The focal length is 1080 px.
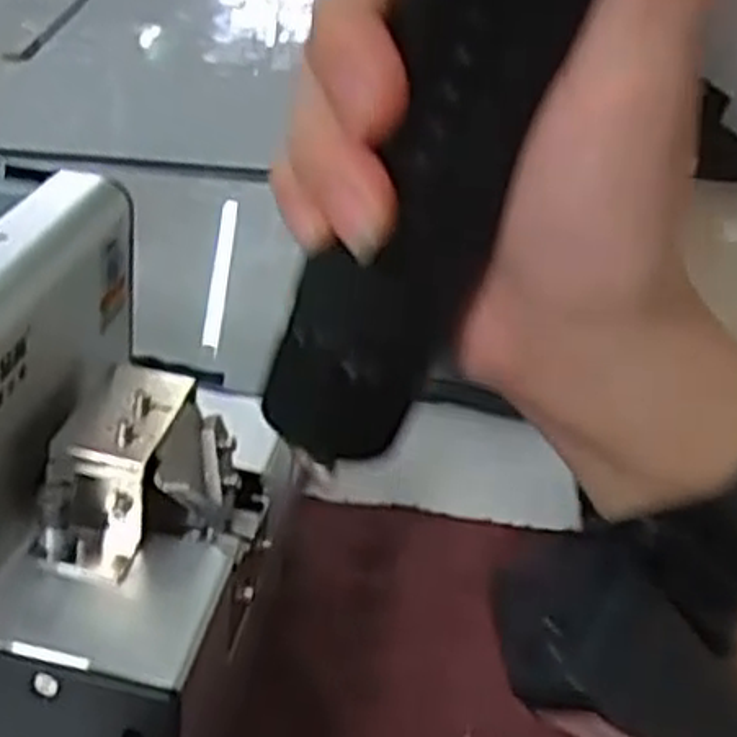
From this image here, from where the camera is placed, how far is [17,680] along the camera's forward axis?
9.50 inches

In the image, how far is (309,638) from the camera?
0.354 metres

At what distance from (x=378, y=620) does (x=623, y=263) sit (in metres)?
0.204

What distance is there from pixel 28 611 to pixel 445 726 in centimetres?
14.1

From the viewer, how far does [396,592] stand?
380 millimetres

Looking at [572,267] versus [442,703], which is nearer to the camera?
[572,267]

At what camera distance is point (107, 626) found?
25.2 cm

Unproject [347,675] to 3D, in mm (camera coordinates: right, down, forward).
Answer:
(-7, 95, 345)

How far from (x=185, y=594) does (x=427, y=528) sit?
0.160 meters

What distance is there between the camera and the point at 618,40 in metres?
0.182

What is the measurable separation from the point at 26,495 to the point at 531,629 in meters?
0.134

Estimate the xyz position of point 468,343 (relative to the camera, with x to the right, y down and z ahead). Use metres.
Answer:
(0.021, -0.005, 0.234)

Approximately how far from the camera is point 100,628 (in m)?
0.252

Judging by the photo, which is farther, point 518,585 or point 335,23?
point 518,585

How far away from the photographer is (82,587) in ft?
0.860

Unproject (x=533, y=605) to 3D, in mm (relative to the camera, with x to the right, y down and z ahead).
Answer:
(34, 50, 236)

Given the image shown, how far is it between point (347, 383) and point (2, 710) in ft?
0.363

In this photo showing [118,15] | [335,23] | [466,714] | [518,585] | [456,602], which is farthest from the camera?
[118,15]

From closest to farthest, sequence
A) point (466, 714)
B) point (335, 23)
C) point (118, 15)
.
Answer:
point (335, 23), point (466, 714), point (118, 15)

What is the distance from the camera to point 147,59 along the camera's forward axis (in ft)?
4.973

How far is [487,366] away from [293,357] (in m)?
0.042

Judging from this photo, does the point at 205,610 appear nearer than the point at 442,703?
Yes

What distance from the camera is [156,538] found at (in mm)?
277
